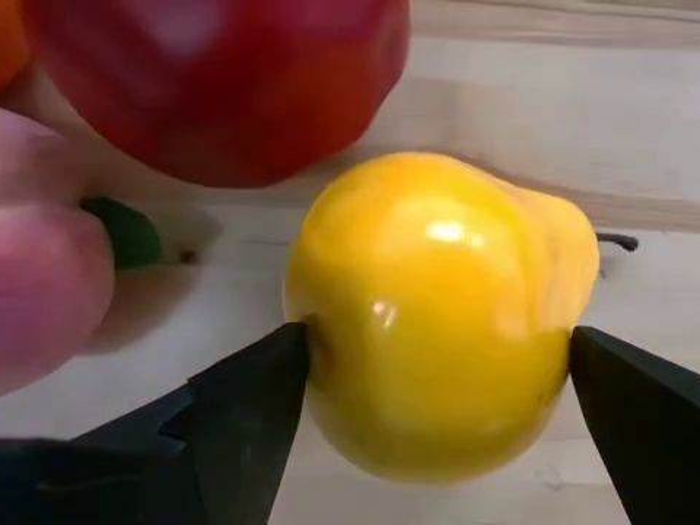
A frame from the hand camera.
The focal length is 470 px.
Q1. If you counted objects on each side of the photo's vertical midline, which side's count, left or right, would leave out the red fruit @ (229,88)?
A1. right

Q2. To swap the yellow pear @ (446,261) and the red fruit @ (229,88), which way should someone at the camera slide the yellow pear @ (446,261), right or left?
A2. left

